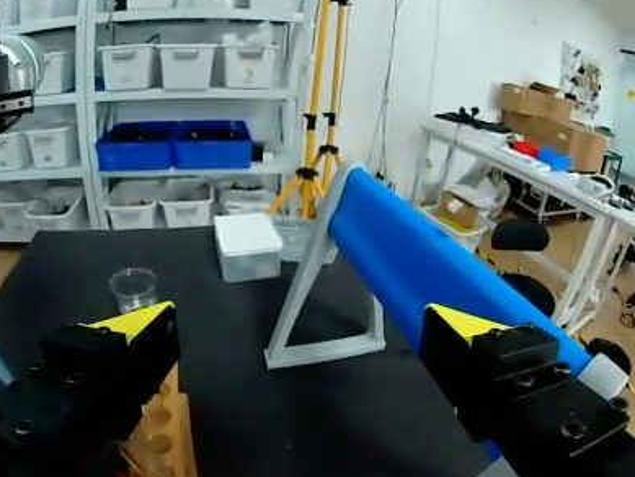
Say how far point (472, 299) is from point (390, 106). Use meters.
2.61 metres

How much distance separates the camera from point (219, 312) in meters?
0.51 metres

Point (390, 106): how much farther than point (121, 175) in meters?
0.91 metres

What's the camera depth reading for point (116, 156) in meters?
1.53 metres

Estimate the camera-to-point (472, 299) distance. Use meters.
0.17 metres

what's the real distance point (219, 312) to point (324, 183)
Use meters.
1.63 metres

